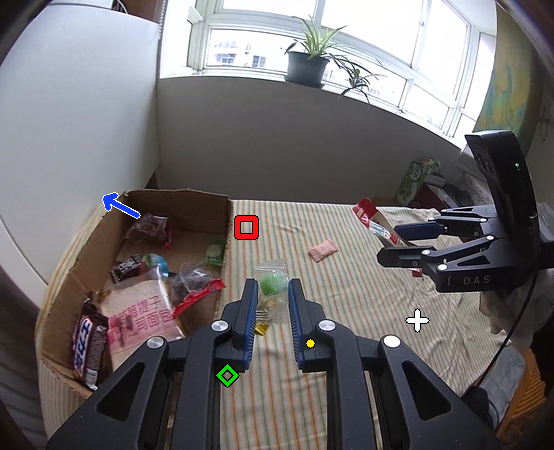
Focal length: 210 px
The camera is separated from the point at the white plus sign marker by 9.3 inches.
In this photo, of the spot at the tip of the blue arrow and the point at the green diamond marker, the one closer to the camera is the point at the green diamond marker.
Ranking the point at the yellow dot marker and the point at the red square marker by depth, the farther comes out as the point at the red square marker.
